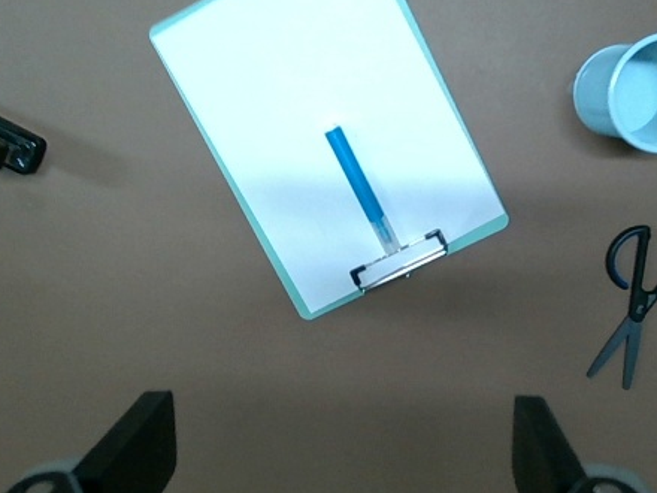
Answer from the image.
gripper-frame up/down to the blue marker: 2.0 cm up
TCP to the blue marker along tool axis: 37.3 cm
